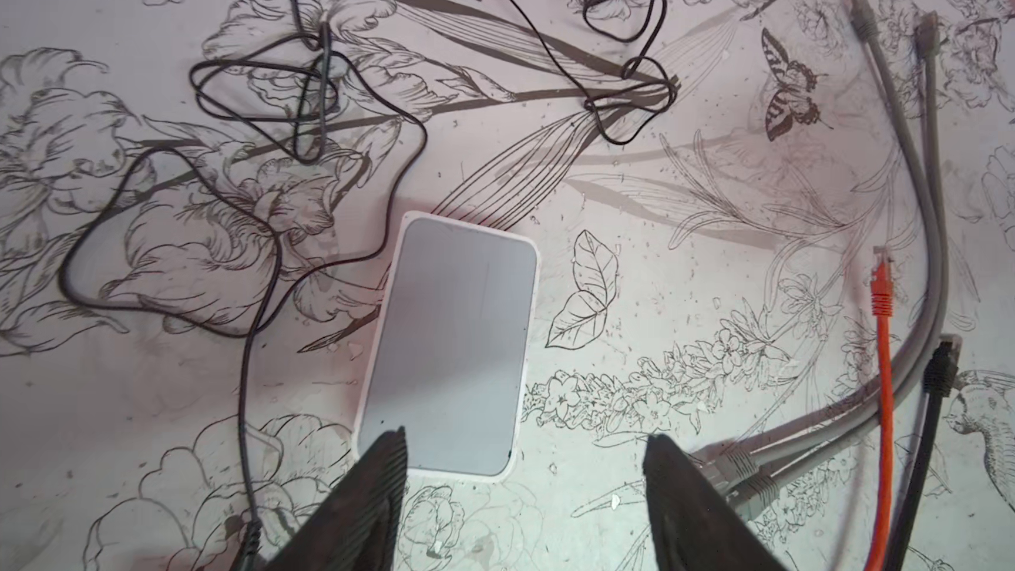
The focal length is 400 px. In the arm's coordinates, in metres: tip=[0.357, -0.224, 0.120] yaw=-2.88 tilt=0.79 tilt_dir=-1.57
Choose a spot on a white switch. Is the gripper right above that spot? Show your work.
White switch: at (454, 352)
Where the gripper would land: (470, 415)
Gap right in the image ≈ -0.009 m
Gap up in the image ≈ 0.025 m
Image right, in the arm's axes = (cos(yaw), sin(yaw)) = (cos(-2.88), sin(-2.88)) = (-0.966, -0.259)
Image up, in the arm's axes = (-sin(yaw), cos(yaw)) = (0.259, -0.966)
Move = gap right * image right + gap up * image up = -0.009 * (-0.966, -0.259) + 0.025 * (0.259, -0.966) = (0.015, -0.022) m
New position = tip + move = (0.357, -0.224) + (0.015, -0.022) = (0.372, -0.246) m
Distance to move = sqrt(0.015^2 + (-0.022)^2) = 0.027 m
Lined up (within 0.02 m)? 0.027 >= 0.02, so no
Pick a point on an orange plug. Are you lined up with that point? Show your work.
Orange plug: at (880, 284)
Where the gripper would land: (470, 415)
Gap right in the image ≈ 0.262 m
Gap up in the image ≈ 0.063 m
Image right, in the arm's axes = (cos(yaw), sin(yaw)) = (cos(-2.88), sin(-2.88)) = (-0.966, -0.259)
Image up, in the arm's axes = (-sin(yaw), cos(yaw)) = (0.259, -0.966)
Move = gap right * image right + gap up * image up = 0.262 * (-0.966, -0.259) + 0.063 * (0.259, -0.966) = (-0.237, -0.129) m
New position = tip + move = (0.357, -0.224) + (-0.237, -0.129) = (0.120, -0.353) m
Distance to move = sqrt((-0.237)^2 + (-0.129)^2) = 0.270 m
Lined up (within 0.02 m)? 0.270 >= 0.02, so no
